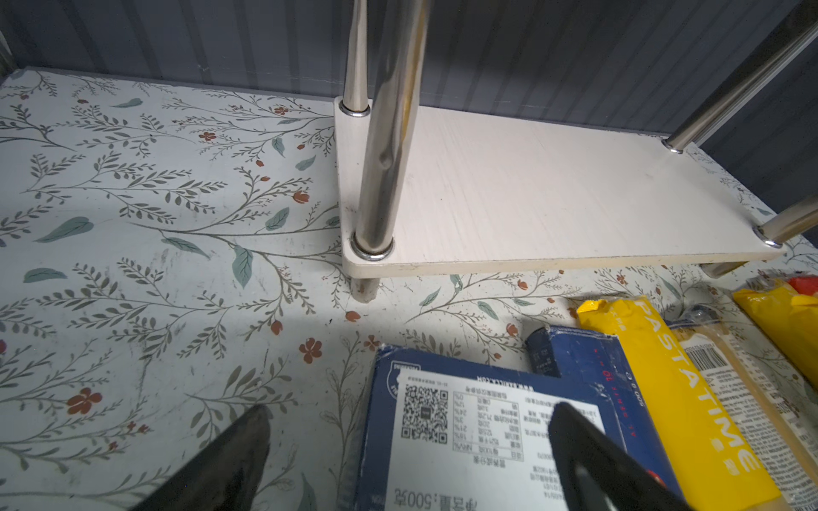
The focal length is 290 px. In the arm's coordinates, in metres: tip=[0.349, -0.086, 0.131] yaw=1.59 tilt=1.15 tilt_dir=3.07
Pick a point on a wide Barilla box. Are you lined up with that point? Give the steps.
Wide Barilla box: pixel (456, 451)
Going straight down, the gripper lands at: (387, 443)
Error right in the image ≈ 0.032 m
Error up in the image ≈ -0.003 m
Image right, in the arm's axes = (cos(yaw), sin(yaw)) = (cos(1.59), sin(1.59)) = (-0.019, 1.000)
Image up, in the arm's axes = (-sin(yaw), cos(yaw)) = (-1.000, -0.019)
Move = error right × image right + error up × image up = 0.032 × (-0.019, 1.000) + (-0.003) × (-1.000, -0.019) = (0.002, 0.032) m
New position = tip + move = (0.349, -0.086) + (0.002, 0.032) = (0.351, -0.054) m
Length of the move = √(0.002² + 0.032²) = 0.032 m
Lined up (within 0.02 m)? 0.032 ≥ 0.02, so no
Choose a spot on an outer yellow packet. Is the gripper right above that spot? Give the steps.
Outer yellow packet: pixel (725, 481)
Going straight down, the gripper lands at: (387, 443)
Error right in the image ≈ 0.247 m
Error up in the image ≈ -0.012 m
Image right, in the arm's axes = (cos(yaw), sin(yaw)) = (cos(1.59), sin(1.59)) = (-0.019, 1.000)
Image up, in the arm's axes = (-sin(yaw), cos(yaw)) = (-1.000, -0.019)
Move = error right × image right + error up × image up = 0.247 × (-0.019, 1.000) + (-0.012) × (-1.000, -0.019) = (0.007, 0.247) m
New position = tip + move = (0.349, -0.086) + (0.007, 0.247) = (0.356, 0.161) m
Length of the move = √(0.007² + 0.247²) = 0.247 m
Lined up (within 0.02 m)? 0.247 ≥ 0.02, so no
